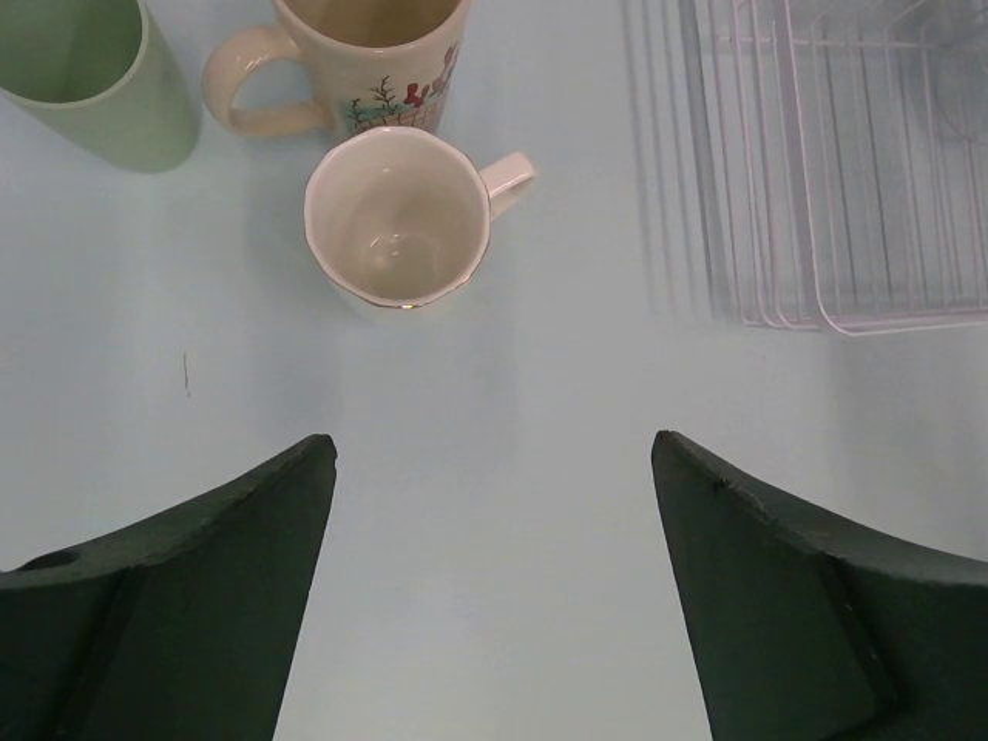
Q1. If this image were spun half a turn, would the gripper appear left of the cream printed mug?
A1. Yes.

Q2. To crop the white handled cup located at (399, 216) out of the photo while keeping the cream printed mug, which edge should you trim from: top or bottom?
A2. Bottom.

Q3. In a horizontally flipped copy of this photo, is the cream printed mug to the left or right of the pale green cup located at (93, 77)?
A3. Left.

Q4. A box must be placed so both the pale green cup located at (93, 77) and the white handled cup located at (399, 216) are to its right in the image. Which one should it sit just beside, the white handled cup located at (399, 216) or the pale green cup located at (93, 77)?
A4. The pale green cup.

